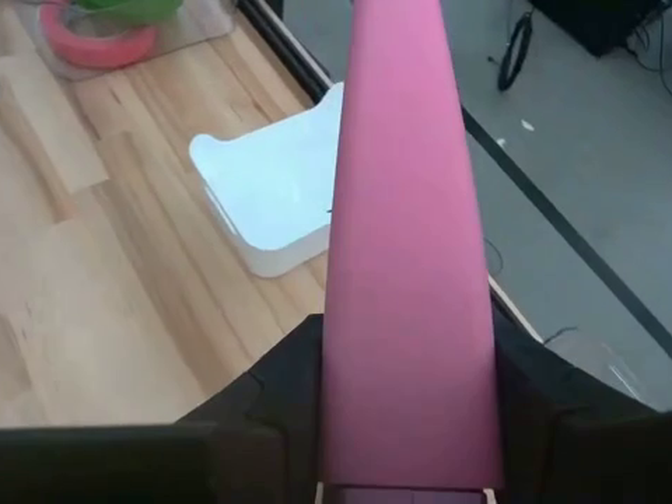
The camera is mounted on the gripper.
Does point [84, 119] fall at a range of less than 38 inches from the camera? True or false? True.
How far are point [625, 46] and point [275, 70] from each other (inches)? Approximately 92.0 inches.
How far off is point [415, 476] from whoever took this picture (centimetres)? Approximately 7.6 centimetres.
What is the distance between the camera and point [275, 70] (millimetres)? Approximately 585 millimetres.
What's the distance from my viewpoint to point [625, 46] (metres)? Approximately 2.190 metres.
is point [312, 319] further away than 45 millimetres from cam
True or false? True.
